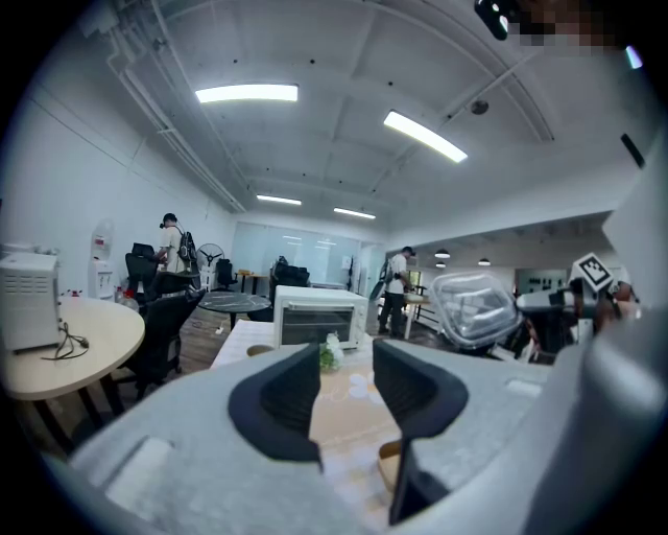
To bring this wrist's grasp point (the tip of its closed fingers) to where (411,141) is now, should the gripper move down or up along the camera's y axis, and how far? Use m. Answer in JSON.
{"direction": "up", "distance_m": 2.339}

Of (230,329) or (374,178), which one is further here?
(374,178)

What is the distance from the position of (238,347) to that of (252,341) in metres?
0.095

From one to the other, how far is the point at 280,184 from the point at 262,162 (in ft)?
3.125

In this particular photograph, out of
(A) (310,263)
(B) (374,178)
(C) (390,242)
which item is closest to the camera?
(B) (374,178)

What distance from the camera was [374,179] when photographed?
13.101 feet

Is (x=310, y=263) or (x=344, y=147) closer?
(x=344, y=147)

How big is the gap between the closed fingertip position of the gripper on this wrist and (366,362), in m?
0.659

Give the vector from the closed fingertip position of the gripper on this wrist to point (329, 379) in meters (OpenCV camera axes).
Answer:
(-0.049, 0.365, 0.373)

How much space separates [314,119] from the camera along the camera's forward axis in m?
2.211

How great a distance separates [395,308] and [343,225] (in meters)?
3.482

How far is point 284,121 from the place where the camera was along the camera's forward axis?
2238 mm

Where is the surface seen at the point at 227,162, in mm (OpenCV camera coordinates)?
(-2928, -2568, 3131)

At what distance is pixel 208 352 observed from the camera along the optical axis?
1414 millimetres

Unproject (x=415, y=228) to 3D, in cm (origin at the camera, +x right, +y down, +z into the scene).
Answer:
(219.7, -99.3, 431.5)

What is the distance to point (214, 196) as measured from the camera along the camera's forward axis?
11.254 ft

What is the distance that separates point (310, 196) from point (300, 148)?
6.852ft

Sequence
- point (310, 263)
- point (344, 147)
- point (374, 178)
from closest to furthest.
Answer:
point (344, 147) < point (374, 178) < point (310, 263)

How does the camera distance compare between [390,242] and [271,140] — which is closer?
[271,140]

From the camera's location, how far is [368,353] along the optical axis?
0.707 m

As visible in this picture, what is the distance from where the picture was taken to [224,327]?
2152 mm

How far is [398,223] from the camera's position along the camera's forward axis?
17.279ft

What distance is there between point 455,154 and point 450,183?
6.315 ft

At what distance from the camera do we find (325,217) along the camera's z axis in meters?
5.256

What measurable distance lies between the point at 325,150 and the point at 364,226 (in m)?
3.026

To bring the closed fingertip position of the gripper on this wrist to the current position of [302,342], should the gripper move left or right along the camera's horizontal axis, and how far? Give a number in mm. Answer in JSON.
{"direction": "left", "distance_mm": 175}

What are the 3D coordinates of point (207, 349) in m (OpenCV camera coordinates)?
(-1.662, 1.089, 1.462)
